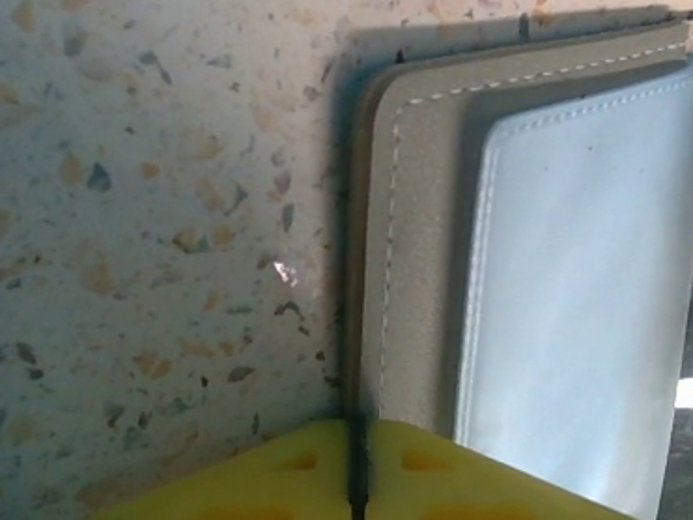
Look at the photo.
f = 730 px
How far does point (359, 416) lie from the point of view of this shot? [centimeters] 9.2 cm.
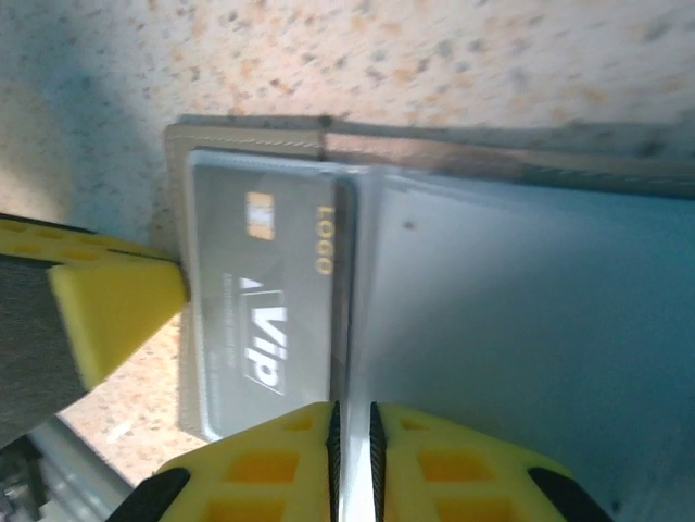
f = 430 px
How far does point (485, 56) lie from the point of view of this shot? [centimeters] 7.5 cm.
